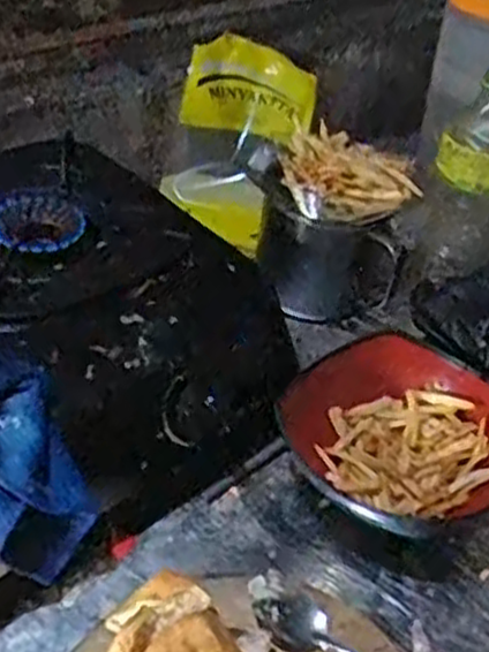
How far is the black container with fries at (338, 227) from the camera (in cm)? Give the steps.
Edge pixels: (322, 120), (320, 322)
Physical span ≈ 19.7 cm
Apparent span = √((322 - 320)² + (322 - 120)²) = 202 px
Focal length ≈ 830 px
Distance = focal length · physical span / apparent span = 830 · 19.7 / 202 = 80.9 cm
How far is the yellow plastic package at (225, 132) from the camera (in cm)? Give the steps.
Edge pixels: (269, 46), (194, 218)
Physical span ≈ 21.7 cm
Apparent span = √((269 - 194)² + (218 - 46)²) = 188 px
Distance = focal length · physical span / apparent span = 830 · 21.7 / 188 = 95.8 cm
